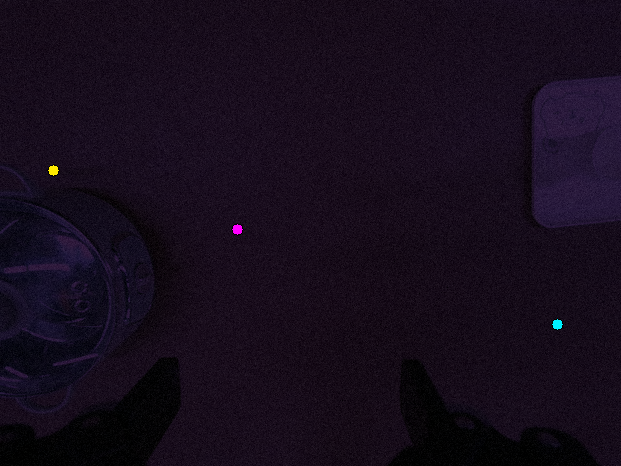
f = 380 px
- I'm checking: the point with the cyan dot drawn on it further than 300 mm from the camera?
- yes
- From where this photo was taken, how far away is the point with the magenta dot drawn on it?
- 574 mm
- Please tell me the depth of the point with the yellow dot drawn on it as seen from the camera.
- 543 mm
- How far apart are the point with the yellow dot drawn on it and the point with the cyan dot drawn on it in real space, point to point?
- 835 mm
